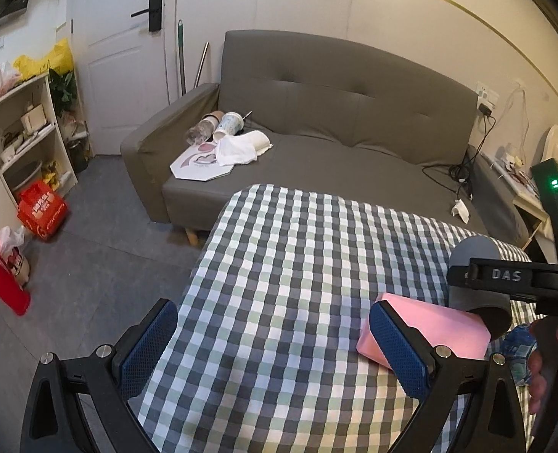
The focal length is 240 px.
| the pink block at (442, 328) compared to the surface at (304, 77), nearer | the pink block at (442, 328) |
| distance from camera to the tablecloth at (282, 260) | 8.7 in |
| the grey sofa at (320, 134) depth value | 36.1 in |
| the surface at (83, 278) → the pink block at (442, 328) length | 42.4 in |
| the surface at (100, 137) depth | 48.4 in |
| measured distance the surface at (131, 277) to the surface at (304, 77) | 40.2 in |
